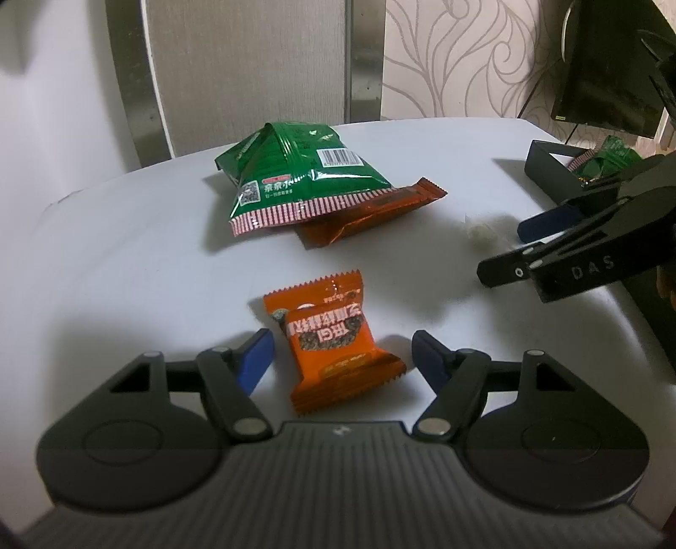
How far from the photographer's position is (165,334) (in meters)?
0.16

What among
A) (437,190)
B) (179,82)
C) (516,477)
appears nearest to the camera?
(516,477)

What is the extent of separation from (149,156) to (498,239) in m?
0.45

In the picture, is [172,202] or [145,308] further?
[172,202]

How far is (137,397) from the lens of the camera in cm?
6.2

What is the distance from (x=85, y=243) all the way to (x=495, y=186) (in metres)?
0.41

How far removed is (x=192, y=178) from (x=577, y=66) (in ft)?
2.56

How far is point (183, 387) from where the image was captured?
0.09 meters

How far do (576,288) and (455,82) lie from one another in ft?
1.82

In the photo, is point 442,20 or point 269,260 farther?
point 442,20

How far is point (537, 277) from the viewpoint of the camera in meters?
0.13

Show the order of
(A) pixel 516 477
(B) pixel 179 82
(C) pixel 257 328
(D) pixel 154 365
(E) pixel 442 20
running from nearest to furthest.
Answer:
(A) pixel 516 477 → (D) pixel 154 365 → (C) pixel 257 328 → (B) pixel 179 82 → (E) pixel 442 20

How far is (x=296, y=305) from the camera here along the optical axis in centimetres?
15.9

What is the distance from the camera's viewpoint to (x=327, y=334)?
0.467 feet

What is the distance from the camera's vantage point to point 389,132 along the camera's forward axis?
36.8cm

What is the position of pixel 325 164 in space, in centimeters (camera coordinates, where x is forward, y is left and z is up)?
(20.1, 1.1, 6.5)

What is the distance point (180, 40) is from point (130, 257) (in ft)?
0.98

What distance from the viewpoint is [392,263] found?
206mm

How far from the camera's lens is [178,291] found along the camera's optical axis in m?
0.19

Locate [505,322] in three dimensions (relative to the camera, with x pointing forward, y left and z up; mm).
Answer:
(172, -101, -37)

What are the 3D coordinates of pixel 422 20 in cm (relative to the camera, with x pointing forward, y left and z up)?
(40.8, -13.8, 41.5)

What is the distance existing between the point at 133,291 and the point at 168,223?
0.249 feet

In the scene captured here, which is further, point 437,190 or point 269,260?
point 437,190
